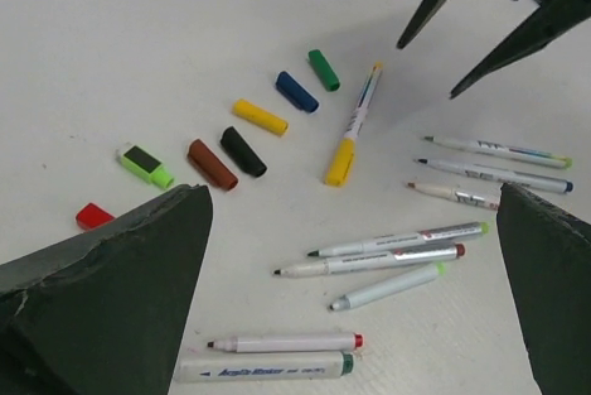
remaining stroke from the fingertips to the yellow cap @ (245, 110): 17 cm
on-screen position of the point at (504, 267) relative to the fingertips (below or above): below
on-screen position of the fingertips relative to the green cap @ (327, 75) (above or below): below
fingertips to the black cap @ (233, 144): 21 cm
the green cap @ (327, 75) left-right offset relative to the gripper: left: 2 cm
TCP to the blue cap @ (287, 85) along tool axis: 20 cm
